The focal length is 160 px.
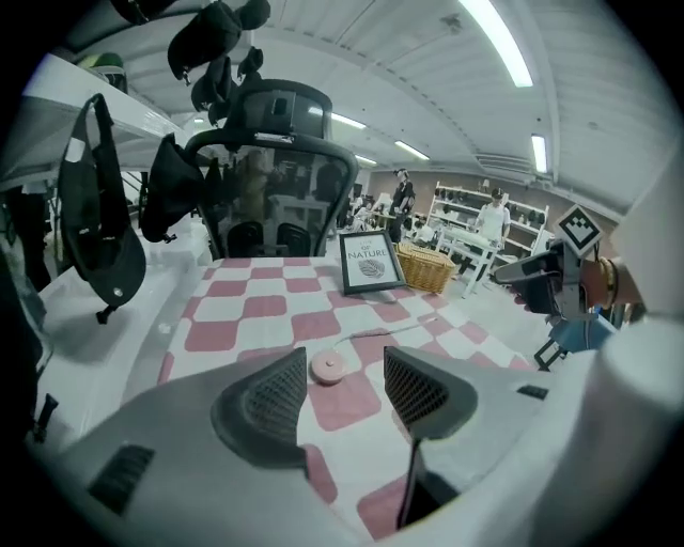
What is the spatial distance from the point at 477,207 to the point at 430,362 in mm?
4725

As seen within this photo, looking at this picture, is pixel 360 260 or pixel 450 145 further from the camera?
pixel 450 145

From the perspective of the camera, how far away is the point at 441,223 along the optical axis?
399.7 centimetres

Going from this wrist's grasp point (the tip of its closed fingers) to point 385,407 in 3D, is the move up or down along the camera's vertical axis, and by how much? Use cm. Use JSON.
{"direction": "down", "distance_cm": 12.2}

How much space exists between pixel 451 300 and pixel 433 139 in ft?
12.40

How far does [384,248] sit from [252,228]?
42.8cm

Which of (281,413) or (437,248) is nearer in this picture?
(281,413)

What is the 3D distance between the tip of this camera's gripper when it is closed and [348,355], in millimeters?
146

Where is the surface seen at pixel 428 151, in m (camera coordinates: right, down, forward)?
(2.391, -3.441, 3.688)

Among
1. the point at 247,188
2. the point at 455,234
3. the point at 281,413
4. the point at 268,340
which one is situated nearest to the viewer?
the point at 281,413

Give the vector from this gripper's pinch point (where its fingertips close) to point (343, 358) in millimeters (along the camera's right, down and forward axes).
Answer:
(-9, 69, 98)

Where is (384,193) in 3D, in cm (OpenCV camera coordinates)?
(64.4, -125.5, 243.8)

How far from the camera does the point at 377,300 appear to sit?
0.39 metres

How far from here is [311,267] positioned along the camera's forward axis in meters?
0.48

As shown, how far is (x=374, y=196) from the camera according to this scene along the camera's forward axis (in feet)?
18.90

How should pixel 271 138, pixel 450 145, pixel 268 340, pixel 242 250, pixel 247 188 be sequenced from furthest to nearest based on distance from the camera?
pixel 450 145
pixel 242 250
pixel 247 188
pixel 271 138
pixel 268 340

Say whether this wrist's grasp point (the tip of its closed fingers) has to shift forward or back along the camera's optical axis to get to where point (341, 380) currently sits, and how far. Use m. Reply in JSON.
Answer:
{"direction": "forward", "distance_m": 0.083}

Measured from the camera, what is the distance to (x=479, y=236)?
1.84m

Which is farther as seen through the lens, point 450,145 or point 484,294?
point 450,145

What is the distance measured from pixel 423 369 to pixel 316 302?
28.3 cm

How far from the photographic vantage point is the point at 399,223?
286.8cm

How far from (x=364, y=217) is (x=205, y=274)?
4041 mm

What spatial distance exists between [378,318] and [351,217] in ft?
13.90

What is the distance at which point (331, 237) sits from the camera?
10.440 ft

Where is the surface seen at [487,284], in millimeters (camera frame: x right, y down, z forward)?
(2881, 280, 2609)

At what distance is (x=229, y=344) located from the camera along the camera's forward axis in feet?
0.65

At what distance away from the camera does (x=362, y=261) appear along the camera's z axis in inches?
16.85
